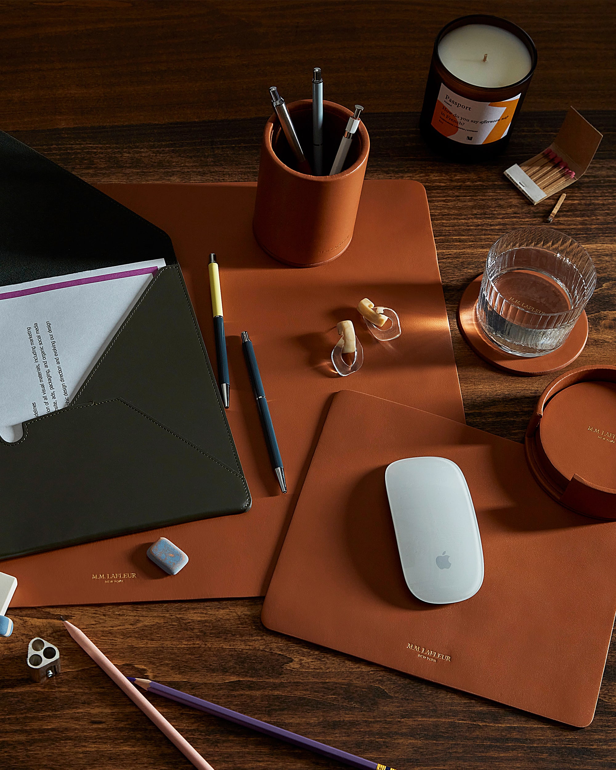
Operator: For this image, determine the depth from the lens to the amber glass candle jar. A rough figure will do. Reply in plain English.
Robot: 80 centimeters, roughly.
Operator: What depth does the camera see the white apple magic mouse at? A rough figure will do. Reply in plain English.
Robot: 68 centimeters, roughly.
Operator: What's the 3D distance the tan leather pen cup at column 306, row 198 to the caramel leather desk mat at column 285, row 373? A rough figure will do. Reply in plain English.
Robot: approx 13 centimeters
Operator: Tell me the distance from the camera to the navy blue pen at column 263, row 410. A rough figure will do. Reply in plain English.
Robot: Looks like 73 centimeters.
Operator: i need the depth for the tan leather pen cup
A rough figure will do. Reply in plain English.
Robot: Roughly 74 centimeters from the viewpoint.
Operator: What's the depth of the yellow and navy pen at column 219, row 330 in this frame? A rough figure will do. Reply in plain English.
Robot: Estimated at 76 centimeters.
